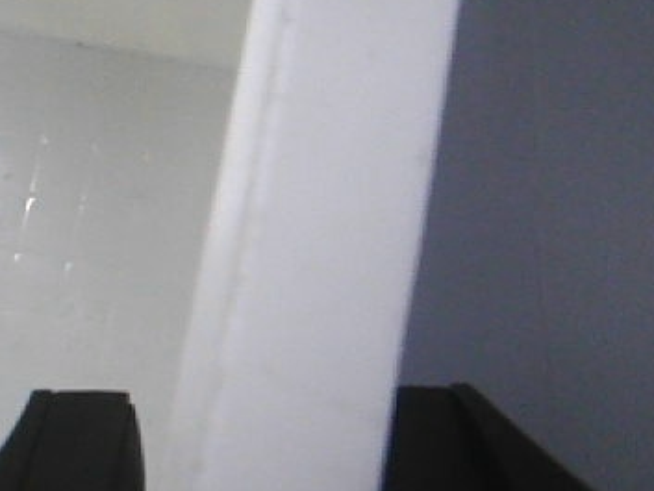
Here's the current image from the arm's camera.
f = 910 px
How far away does pixel x=206, y=60 sit from the point where this was shot? 0.301 meters
In terms of distance from the camera, by what margin does pixel x=193, y=17 exceed pixel x=371, y=154? 0.184 meters
At what distance from the camera does pixel x=382, y=71 appear? 0.084 meters
Of pixel x=206, y=265 and pixel x=97, y=132, which lies nearer to the camera? pixel x=206, y=265
